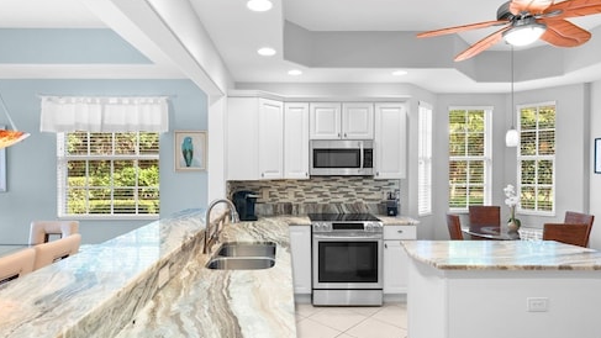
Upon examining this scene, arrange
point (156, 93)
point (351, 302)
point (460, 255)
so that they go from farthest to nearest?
point (156, 93) → point (351, 302) → point (460, 255)

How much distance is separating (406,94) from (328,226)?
195 cm

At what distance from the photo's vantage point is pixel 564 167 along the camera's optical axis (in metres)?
4.21

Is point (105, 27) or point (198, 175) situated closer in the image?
point (105, 27)

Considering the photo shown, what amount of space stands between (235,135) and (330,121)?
1.09 m

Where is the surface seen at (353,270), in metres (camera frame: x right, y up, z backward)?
(0.57, -1.07, -3.69)

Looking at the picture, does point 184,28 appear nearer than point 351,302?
Yes

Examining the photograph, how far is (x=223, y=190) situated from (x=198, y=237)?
1435mm

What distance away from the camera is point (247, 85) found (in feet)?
14.8

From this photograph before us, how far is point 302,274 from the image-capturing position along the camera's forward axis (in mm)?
3778

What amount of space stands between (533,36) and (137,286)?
2.44 metres

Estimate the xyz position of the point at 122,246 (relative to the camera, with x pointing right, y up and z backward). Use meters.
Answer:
(-0.91, -0.40, -1.96)

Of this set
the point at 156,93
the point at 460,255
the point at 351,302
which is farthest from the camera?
the point at 156,93

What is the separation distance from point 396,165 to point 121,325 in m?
3.39

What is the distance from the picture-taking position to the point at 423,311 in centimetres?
222

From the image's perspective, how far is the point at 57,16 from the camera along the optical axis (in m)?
3.52

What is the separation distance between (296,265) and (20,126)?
12.1 feet

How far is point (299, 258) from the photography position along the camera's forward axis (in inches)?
149

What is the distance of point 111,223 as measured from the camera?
4620mm

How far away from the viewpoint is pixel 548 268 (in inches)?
73.6

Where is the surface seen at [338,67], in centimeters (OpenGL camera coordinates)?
(42, 109, -379)

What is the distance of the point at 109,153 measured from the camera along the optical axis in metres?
4.76
